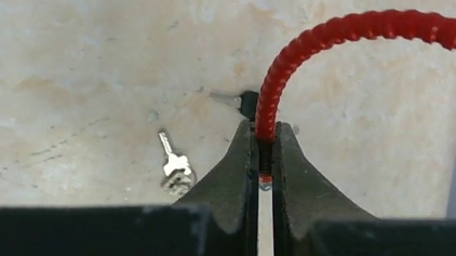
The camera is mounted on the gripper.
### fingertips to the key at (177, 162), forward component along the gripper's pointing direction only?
Roughly 72 mm

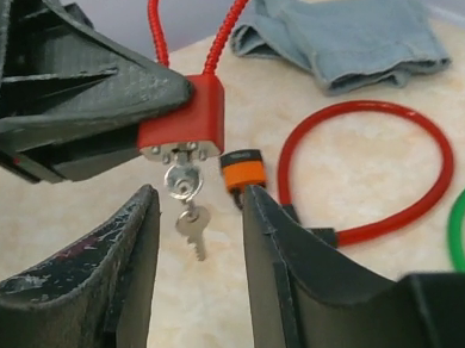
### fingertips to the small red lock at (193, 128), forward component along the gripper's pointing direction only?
Roughly 37 mm

